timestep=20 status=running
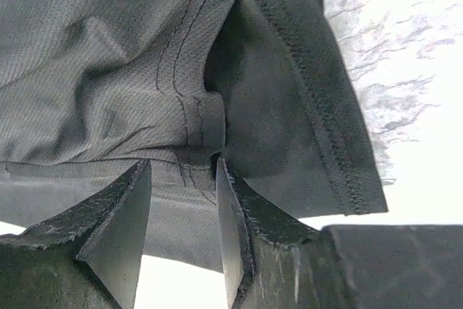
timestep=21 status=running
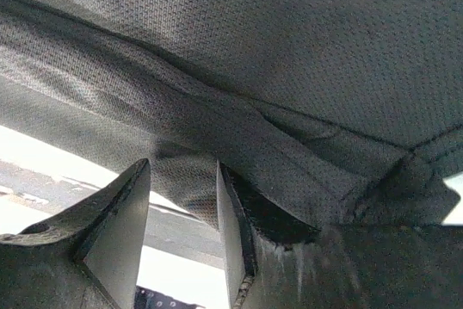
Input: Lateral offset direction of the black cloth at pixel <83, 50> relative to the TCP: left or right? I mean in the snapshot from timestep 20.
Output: left
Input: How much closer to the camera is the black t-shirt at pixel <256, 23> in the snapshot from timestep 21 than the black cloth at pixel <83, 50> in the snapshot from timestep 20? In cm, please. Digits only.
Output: 5.4
